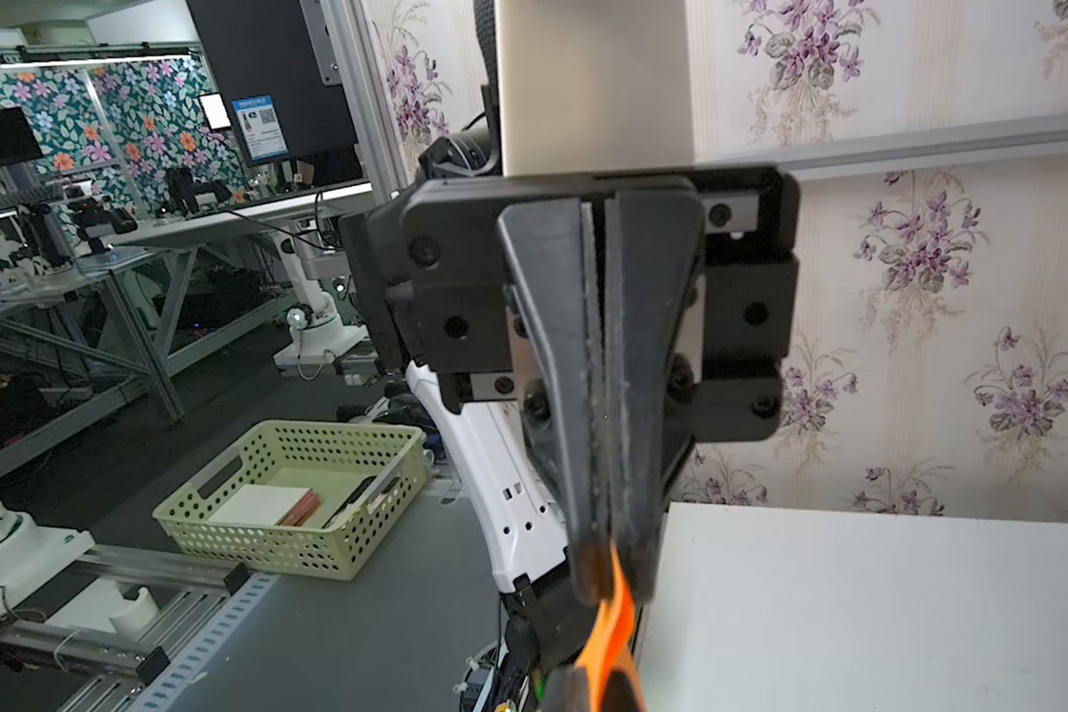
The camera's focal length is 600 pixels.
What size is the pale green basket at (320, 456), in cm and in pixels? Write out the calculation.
Actual span ≈ 31.9 cm
Edges: (175, 491), (407, 505)
Apparent span = √((407 - 175)² + (505 - 491)²) = 232 px
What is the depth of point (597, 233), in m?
0.131
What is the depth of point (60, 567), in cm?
80.2
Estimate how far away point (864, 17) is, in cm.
55.2
